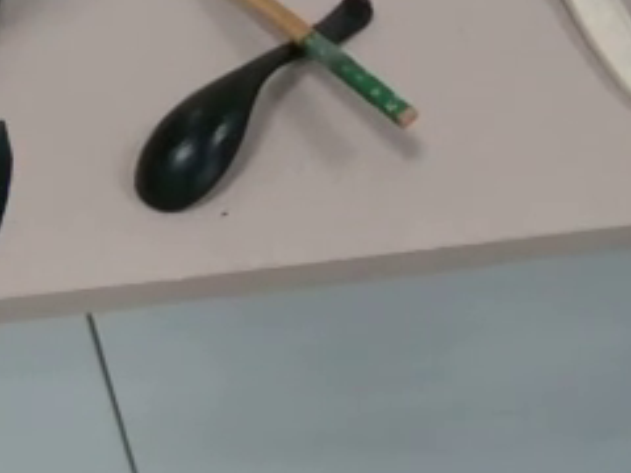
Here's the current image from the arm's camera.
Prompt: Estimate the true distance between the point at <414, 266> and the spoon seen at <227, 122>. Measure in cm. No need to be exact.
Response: Best guess: 10 centimeters.

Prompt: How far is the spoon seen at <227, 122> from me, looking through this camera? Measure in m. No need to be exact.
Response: Somewhere near 0.35 meters.

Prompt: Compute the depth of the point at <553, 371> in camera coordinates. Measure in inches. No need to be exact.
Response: Estimated at 19 inches.

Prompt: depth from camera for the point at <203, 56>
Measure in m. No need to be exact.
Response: About 0.42 meters.

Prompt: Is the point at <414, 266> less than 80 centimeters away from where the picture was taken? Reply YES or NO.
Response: YES

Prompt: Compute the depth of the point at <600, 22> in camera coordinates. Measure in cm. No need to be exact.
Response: Approximately 43 centimeters.

